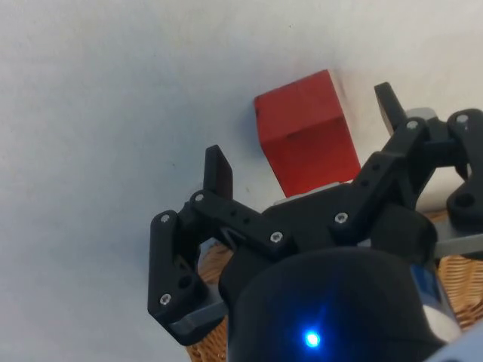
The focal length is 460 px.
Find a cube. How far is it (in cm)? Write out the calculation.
Location: (306, 139)
Edge pixels: (262, 150), (345, 122)
Size in the image = sqrt((345 - 262)^2 + (150 - 122)^2) = 88 px
True size: about 4.7 cm
Distance from the camera = focal length * true size / size in the image = 460 * 4.7 / 88 = 24.6 cm
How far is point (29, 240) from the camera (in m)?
0.368
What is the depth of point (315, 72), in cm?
28.1
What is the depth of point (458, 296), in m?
0.430
